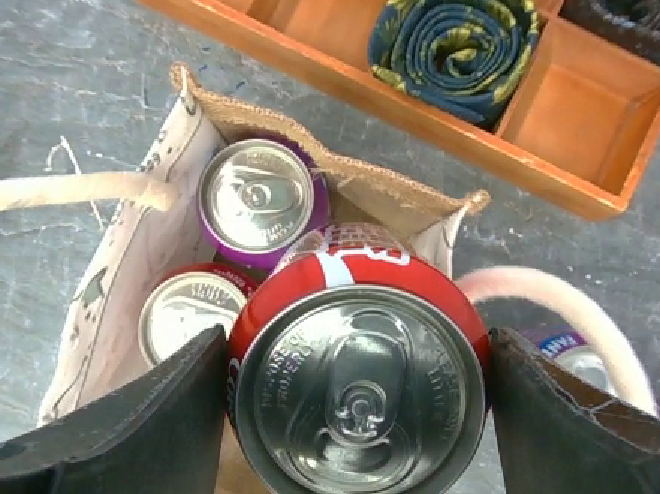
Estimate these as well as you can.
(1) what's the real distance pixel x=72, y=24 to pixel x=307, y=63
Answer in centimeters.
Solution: It comes to 16.9 centimeters.
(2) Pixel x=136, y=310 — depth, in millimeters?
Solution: 282 millimeters from the camera.
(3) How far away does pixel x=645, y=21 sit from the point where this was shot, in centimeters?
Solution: It's roughly 36.2 centimeters from the lens.
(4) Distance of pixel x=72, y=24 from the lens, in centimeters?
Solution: Looks like 40.9 centimeters.
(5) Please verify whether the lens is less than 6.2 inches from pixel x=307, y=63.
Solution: No
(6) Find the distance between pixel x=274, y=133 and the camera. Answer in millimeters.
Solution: Approximately 277 millimeters.
